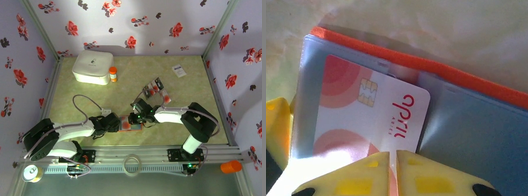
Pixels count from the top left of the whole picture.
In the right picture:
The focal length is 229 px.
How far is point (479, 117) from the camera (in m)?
0.082
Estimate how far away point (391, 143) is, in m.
0.102
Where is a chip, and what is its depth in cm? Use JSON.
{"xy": [368, 91], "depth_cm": 10.4}
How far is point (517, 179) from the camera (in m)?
0.079
